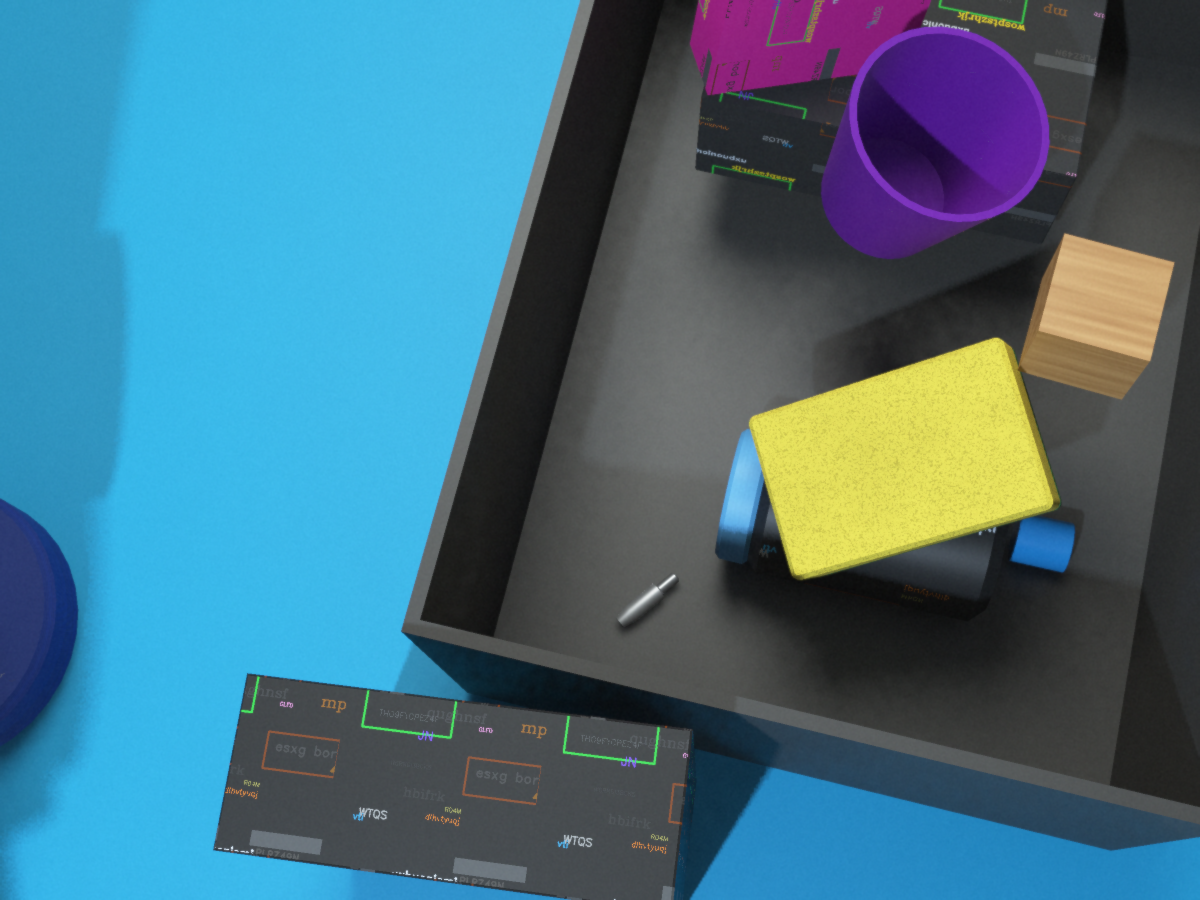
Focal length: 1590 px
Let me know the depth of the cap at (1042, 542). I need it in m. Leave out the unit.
0.723
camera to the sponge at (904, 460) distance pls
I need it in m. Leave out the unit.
0.643
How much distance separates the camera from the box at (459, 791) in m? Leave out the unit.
0.521
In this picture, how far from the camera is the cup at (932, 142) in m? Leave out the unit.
0.682
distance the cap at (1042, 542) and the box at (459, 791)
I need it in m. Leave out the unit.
0.327
